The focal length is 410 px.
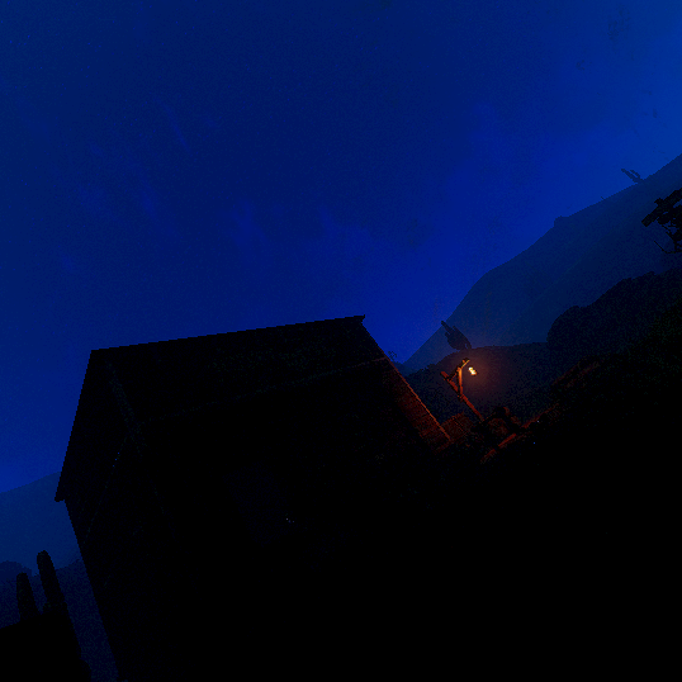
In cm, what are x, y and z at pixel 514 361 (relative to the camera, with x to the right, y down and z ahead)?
(1459, 176, 3446)

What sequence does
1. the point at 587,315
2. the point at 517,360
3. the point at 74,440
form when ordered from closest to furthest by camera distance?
the point at 74,440
the point at 587,315
the point at 517,360

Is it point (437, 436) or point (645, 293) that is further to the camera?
point (645, 293)

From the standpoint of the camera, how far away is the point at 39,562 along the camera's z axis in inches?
482

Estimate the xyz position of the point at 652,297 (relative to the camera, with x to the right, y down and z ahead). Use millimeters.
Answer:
(18571, -2613, 24448)

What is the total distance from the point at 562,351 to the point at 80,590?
1609 inches

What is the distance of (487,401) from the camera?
30.0m

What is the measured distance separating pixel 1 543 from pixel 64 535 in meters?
9.71

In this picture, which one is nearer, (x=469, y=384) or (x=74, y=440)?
(x=74, y=440)

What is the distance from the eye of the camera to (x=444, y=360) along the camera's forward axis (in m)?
36.1

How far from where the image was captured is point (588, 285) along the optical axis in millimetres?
56905

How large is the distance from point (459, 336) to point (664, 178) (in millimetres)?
62169

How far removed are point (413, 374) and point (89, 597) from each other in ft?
101

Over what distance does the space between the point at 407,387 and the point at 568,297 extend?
53.6 meters

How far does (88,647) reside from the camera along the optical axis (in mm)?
27288

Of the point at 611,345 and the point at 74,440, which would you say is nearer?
the point at 74,440

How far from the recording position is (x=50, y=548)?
2790 inches

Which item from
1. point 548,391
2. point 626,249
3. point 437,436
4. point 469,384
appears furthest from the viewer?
point 626,249

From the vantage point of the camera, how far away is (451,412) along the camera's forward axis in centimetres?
3033

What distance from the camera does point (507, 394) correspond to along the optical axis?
3013 cm

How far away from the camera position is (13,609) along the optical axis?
29.0m

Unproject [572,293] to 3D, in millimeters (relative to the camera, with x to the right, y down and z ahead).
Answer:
(33425, -6873, 58998)

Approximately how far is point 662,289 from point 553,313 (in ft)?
126
